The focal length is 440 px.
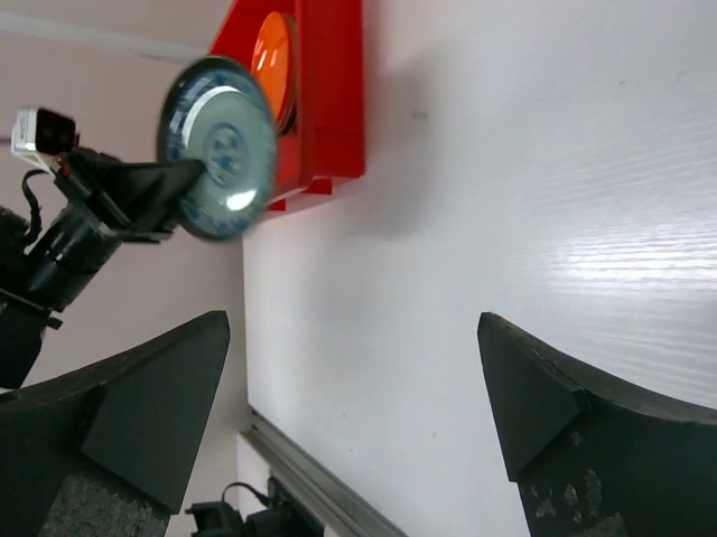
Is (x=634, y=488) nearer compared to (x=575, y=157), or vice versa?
(x=634, y=488)

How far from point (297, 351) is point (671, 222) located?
0.50 meters

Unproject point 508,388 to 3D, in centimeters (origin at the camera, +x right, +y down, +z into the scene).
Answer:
(3.8, 3.3, 11.8)

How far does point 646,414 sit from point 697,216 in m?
0.18

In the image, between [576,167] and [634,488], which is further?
[576,167]

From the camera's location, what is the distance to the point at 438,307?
363 millimetres

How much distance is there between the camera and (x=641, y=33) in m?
0.22

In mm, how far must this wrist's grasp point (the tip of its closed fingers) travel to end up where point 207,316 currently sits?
46

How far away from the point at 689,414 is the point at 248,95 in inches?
13.46

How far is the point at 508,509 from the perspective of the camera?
30.4 centimetres

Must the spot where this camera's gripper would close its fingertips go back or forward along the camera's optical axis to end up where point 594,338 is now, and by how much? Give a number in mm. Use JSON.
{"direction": "forward", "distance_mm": 99}

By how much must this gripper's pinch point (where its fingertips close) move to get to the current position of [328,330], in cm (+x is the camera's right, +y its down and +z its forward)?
(-4.2, 6.0, 38.8)

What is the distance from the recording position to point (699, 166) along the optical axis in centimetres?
20.3

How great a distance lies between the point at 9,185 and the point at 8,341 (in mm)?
461

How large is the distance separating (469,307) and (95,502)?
283 mm

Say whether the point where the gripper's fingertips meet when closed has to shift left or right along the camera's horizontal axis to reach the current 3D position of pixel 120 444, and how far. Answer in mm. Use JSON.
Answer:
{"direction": "left", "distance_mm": 43}

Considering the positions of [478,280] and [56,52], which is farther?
[56,52]

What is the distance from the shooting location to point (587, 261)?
0.25 metres

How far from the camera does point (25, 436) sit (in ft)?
0.20

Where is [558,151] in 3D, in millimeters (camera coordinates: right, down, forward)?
(115, -69, 266)

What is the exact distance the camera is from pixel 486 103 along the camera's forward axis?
314 millimetres

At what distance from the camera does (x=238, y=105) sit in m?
0.35

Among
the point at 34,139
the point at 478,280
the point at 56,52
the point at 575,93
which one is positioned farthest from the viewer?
the point at 56,52

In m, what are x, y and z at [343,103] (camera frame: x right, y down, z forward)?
(-0.025, -0.161, 0.436)

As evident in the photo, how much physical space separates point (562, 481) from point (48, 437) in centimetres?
9.0

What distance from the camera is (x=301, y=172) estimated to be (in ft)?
1.32

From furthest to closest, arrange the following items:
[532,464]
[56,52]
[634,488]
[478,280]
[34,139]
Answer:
[56,52], [34,139], [478,280], [532,464], [634,488]
